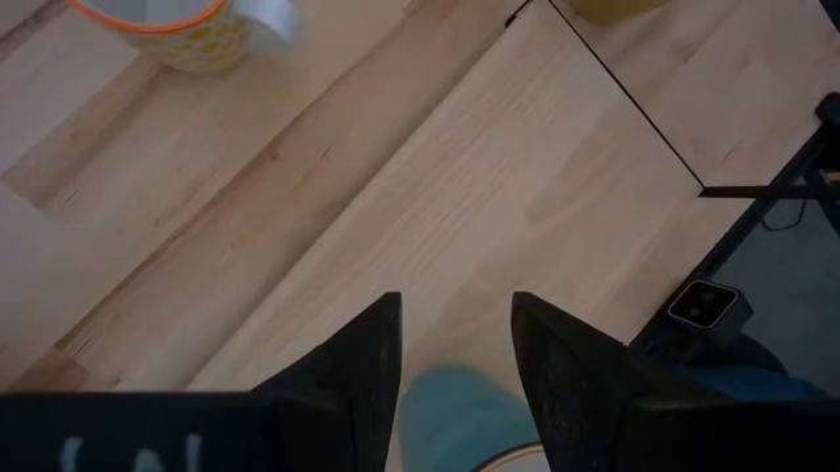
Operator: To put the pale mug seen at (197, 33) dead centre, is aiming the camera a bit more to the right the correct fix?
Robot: no
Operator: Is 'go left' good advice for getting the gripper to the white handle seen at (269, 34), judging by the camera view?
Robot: yes
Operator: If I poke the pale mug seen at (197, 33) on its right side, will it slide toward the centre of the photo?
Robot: no
